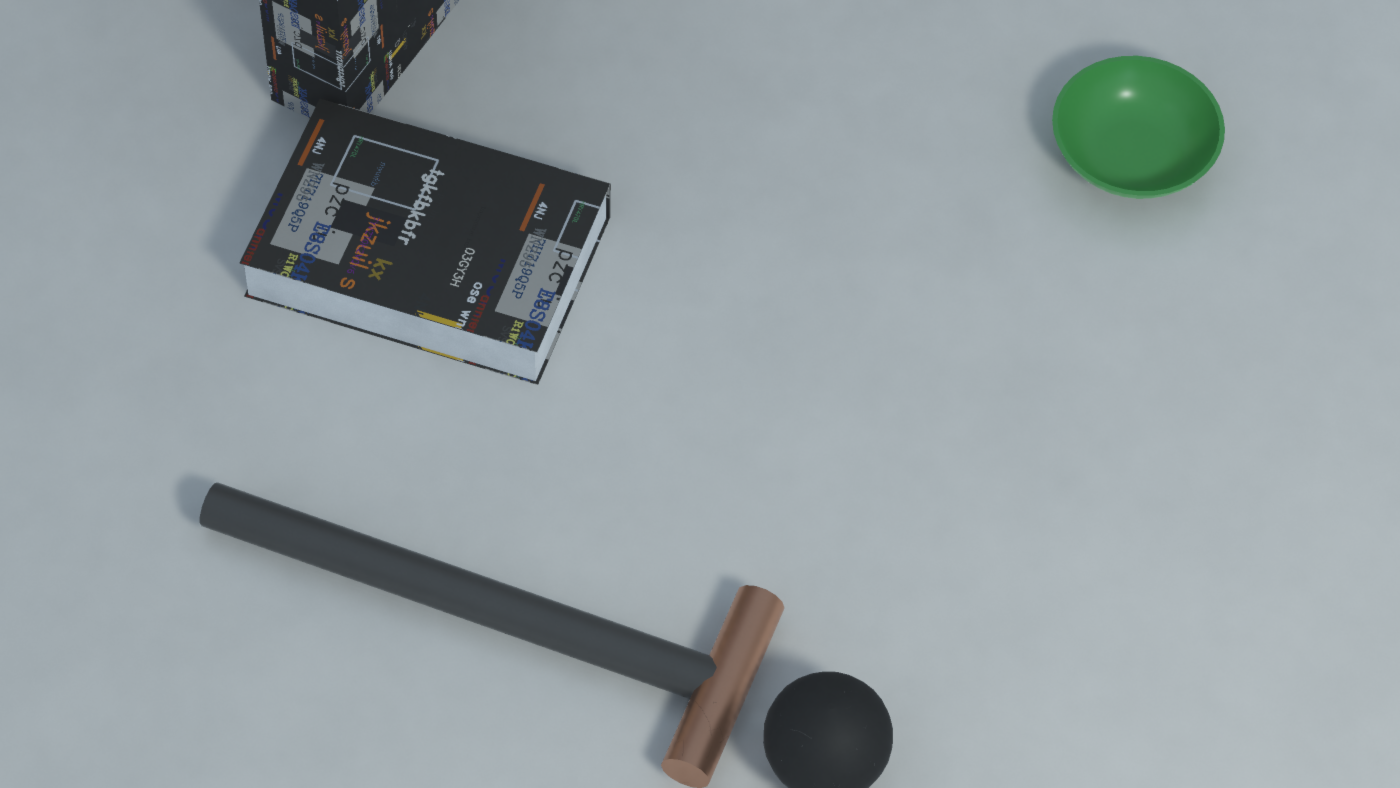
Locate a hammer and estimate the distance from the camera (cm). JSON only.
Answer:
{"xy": [533, 618], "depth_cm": 204.1}

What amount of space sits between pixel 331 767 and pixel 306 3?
0.427m

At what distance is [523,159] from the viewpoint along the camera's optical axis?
218.6cm

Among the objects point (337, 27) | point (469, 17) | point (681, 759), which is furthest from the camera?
point (469, 17)

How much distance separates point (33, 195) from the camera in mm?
2207

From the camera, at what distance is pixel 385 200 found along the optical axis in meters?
2.169

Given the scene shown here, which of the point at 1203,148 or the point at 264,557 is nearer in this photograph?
the point at 264,557

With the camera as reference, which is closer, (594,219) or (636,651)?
(636,651)

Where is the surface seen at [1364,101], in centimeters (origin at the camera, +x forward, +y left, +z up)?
(226.1, -38.5, 17.0)

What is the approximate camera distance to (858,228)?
220.7 centimetres

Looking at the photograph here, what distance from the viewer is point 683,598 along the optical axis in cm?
207.7

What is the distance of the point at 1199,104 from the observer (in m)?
2.233

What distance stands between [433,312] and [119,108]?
0.249m

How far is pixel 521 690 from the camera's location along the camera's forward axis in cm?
204.6

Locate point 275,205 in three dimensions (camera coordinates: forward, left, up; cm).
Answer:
(216.5, 23.6, 10.5)

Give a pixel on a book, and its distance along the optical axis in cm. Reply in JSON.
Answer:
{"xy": [427, 240], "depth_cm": 215.5}

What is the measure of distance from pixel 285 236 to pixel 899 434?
0.356 metres

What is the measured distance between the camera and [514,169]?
218.2 cm

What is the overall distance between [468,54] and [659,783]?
1.585 ft
